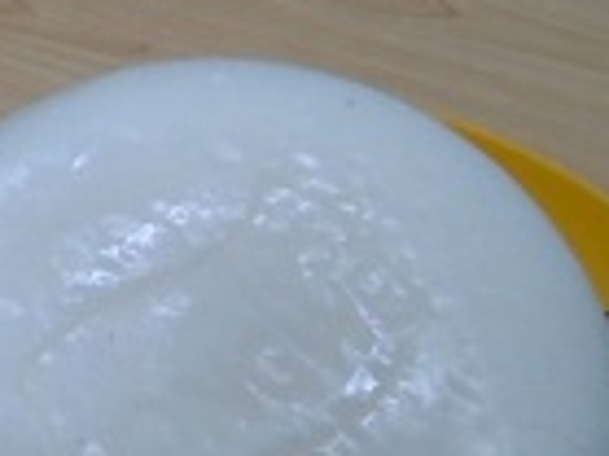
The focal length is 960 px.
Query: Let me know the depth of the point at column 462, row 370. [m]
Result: 0.076m
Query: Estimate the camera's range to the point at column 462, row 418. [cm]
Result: 7.4cm
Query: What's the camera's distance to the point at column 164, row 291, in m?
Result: 0.074m
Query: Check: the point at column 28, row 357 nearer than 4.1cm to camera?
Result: No
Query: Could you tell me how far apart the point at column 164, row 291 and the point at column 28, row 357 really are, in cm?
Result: 1.2cm
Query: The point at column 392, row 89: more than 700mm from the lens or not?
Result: No
